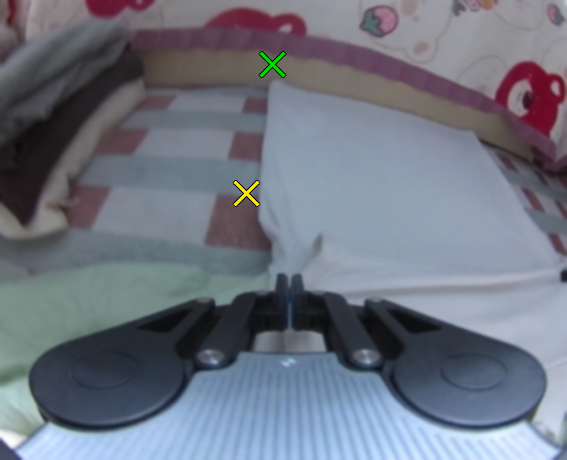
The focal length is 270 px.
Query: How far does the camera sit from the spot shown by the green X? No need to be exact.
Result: 45 centimeters.
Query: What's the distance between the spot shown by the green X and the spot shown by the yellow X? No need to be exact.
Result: 31 centimeters.
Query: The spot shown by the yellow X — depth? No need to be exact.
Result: 30 centimeters.
